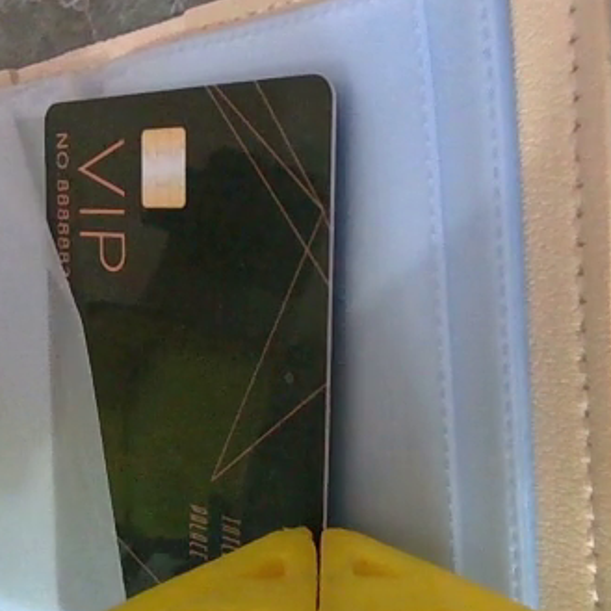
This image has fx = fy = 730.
1. How far must I push the gripper forward so the fingertips line up with the black VIP credit card? No need to be exact.
2 centimetres
2. You're trying to reach the black VIP credit card. Move left or right?
A: right
B: left
B
